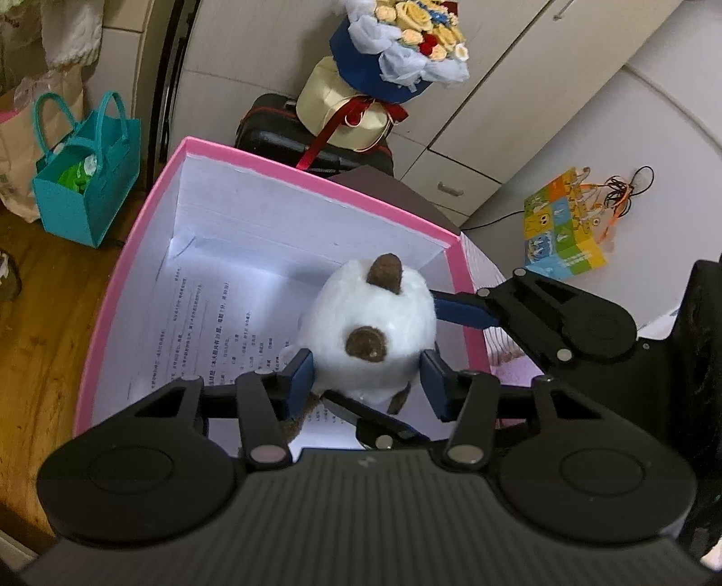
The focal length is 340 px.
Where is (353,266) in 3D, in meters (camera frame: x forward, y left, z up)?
(0.163, 0.005, 0.005)

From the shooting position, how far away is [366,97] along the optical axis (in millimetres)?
559

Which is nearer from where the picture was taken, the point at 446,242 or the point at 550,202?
the point at 446,242

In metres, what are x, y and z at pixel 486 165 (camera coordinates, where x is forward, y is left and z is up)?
(0.996, -0.393, 0.361)

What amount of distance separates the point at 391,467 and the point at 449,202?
116.6 cm

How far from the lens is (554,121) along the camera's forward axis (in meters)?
0.84

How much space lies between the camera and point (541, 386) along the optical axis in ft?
0.28

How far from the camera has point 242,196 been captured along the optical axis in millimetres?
204

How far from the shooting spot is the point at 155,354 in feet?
0.62

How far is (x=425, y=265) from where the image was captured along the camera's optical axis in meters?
0.27

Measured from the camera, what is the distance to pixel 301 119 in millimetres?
625

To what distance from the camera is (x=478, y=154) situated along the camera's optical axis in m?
0.95

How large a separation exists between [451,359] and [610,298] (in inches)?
27.33

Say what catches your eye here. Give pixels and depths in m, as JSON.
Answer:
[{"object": "flower bouquet", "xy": [396, 49], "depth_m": 0.417}, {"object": "open pink box", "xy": [312, 207], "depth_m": 0.215}, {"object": "round white plush toy", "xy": [374, 316], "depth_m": 0.145}, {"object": "black suitcase", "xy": [280, 130], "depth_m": 0.616}, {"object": "colourful paper bag", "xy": [564, 230], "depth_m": 0.712}, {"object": "teal bag", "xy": [85, 180], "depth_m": 0.542}]

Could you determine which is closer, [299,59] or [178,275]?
[178,275]

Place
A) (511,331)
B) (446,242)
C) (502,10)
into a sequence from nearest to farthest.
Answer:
(511,331) → (446,242) → (502,10)

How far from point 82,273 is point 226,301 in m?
0.87

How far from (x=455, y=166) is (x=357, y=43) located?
25.68 inches
